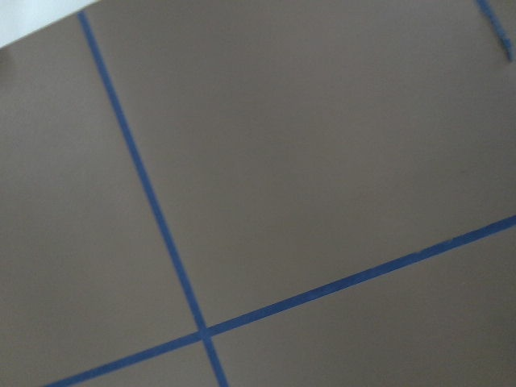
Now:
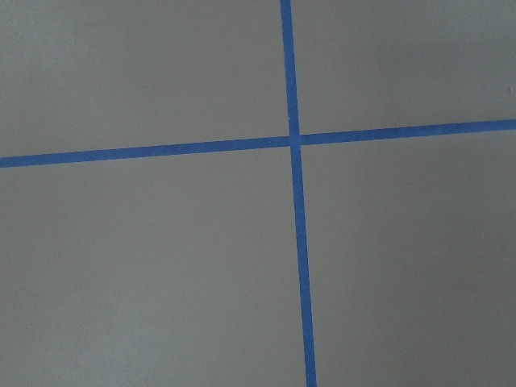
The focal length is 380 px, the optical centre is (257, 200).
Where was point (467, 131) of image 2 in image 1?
[349, 283]
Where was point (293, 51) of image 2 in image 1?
[179, 258]
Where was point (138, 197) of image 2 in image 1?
out of view
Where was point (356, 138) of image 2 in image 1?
[255, 318]
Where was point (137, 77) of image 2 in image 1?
[62, 317]
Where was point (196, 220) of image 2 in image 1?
out of view
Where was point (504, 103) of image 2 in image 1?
[374, 249]
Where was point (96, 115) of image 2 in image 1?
[38, 357]
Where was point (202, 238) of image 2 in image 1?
out of view
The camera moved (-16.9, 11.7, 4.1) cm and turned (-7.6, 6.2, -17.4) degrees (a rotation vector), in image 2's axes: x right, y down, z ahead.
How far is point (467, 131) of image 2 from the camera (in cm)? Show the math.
Match in image 1: (349, 283)
Lens distortion: small
With the camera's turn undone = (349, 283) rotated by (7.6, -6.2, 17.4) degrees = (285, 248)
Parallax in x = 285 - 467 = -182 px
Pixels from centre = 285 - 257 = 28 px
Depth = (focal length · move right - pixels from centre · move ahead) / parallax = (380 · (-16.9) - 28 · 4.1) / (-182) = (-6422 - 114.8) / (-182) = -6536.8 / (-182) = 35.9 cm
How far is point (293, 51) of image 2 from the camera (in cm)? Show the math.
Match in image 1: (179, 258)
Lens distortion: small
With the camera's turn undone = (179, 258) rotated by (7.6, -6.2, 17.4) degrees = (130, 176)
Parallax in x = 130 - 293 = -163 px
Pixels from centre = 130 - 257 = -127 px
Depth = (focal length · move right - pixels from centre · move ahead) / parallax = (380 · (-16.9) - (-127) · 4.1) / (-163) = (-6422 - (-520.7)) / (-163) = -5901.3 / (-163) = 36.2 cm
